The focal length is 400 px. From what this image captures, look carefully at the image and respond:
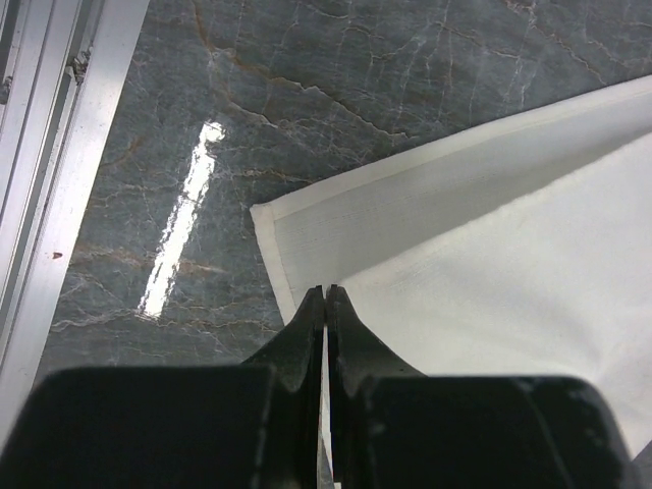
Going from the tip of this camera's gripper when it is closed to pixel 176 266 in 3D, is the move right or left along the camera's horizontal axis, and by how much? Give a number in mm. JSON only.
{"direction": "left", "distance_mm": 77}

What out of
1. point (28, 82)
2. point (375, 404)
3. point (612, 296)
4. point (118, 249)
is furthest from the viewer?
point (612, 296)

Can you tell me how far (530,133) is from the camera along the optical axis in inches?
8.35

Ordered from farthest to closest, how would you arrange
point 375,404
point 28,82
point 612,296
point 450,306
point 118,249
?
1. point 612,296
2. point 450,306
3. point 118,249
4. point 28,82
5. point 375,404

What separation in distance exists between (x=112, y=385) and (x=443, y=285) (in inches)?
8.57

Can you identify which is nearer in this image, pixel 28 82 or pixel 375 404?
pixel 375 404

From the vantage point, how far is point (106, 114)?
173 millimetres

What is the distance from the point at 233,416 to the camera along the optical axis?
0.03 metres

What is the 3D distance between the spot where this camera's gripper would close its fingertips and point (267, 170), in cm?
7.7

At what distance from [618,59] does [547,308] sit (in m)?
0.15

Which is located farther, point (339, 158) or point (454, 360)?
point (454, 360)

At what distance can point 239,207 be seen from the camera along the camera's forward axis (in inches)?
7.80

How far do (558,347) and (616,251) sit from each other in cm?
7.4

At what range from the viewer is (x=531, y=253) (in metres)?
0.24

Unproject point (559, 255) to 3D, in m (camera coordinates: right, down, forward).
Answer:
(0.140, 0.006, 0.243)

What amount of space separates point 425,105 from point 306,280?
0.358 feet

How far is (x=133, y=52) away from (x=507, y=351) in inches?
10.55

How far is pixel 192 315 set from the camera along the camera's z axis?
0.21 meters

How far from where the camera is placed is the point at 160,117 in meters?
0.18

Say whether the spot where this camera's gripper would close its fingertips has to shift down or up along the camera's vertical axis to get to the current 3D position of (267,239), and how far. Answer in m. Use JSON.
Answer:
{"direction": "up", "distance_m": 0.022}

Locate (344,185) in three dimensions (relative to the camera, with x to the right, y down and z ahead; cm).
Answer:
(0.7, -3.1, 20.4)

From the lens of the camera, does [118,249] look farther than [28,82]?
Yes

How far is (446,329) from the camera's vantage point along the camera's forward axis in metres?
0.24

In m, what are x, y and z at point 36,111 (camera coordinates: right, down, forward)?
(-0.125, -0.057, 0.167)

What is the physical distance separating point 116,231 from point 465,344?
0.687 feet

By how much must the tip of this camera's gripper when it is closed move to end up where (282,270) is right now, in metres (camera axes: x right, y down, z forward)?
(-0.024, -0.006, 0.064)

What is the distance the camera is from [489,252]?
0.23 meters
